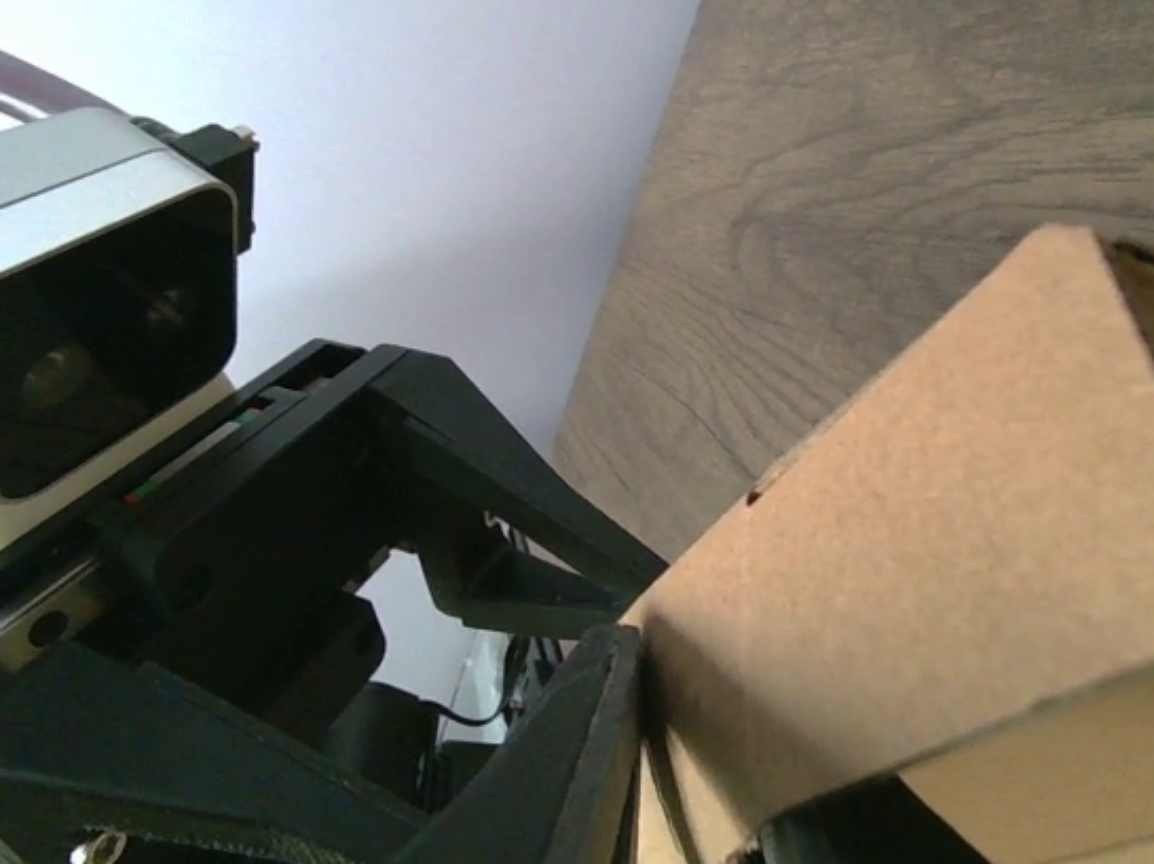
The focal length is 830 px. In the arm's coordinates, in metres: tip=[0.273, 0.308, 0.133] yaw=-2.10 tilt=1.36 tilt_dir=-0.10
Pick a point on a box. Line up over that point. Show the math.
Box: pixel (1045, 584)
Spot straight below the gripper: (686, 675)
Gap right in the image ≈ 0.054 m
Gap up in the image ≈ -0.010 m (as if seen from straight overhead; perspective puts the point's pixel above the landing spot)
Image right, in the arm's axes = (cos(yaw), sin(yaw)) = (cos(-2.10), sin(-2.10)) = (-0.505, -0.863)
Image up, in the arm's axes = (-sin(yaw), cos(yaw)) = (0.863, -0.505)
Move = gap right * image right + gap up * image up = 0.054 * (-0.505, -0.863) + (-0.010) * (0.863, -0.505) = (-0.036, -0.042) m
Target = tip + move = (0.273, 0.308) + (-0.036, -0.042) = (0.237, 0.266) m
Distance to move = sqrt((-0.036)^2 + (-0.042)^2) = 0.055 m
Lined up already (within 0.02 m)? 0.055 >= 0.02, so no
